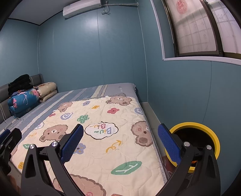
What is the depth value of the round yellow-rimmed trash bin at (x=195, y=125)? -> 33.6 cm
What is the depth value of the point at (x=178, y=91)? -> 70.1 cm
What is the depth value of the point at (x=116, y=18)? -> 137.2 cm
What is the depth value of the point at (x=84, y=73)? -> 177.5 cm
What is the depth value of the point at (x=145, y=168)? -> 23.1 cm
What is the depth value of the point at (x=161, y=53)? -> 91.9 cm
